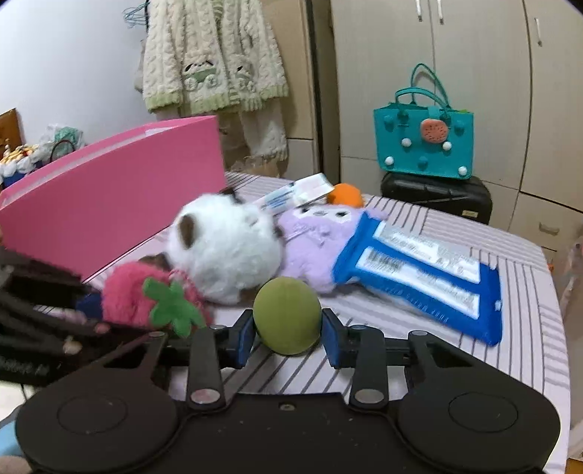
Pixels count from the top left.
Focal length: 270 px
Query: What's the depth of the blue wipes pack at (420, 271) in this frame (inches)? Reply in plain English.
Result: Looking through the camera, the blue wipes pack at (420, 271) is about 6.9 inches away.
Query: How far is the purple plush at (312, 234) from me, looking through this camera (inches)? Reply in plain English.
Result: The purple plush at (312, 234) is at a depth of 8.0 inches.
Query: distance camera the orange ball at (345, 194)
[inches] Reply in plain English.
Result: The distance between the lens and the orange ball at (345, 194) is 10.1 inches.
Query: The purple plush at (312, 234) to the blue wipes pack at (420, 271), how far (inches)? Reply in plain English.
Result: Straight-line distance, the purple plush at (312, 234) to the blue wipes pack at (420, 271): 3.2 inches.
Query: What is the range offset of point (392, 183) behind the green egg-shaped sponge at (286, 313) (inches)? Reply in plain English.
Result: Point (392, 183) sits deeper in the scene than the green egg-shaped sponge at (286, 313), by 25.4 inches.
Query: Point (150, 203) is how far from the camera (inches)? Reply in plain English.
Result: The distance from the camera to point (150, 203) comes out to 11.1 inches.
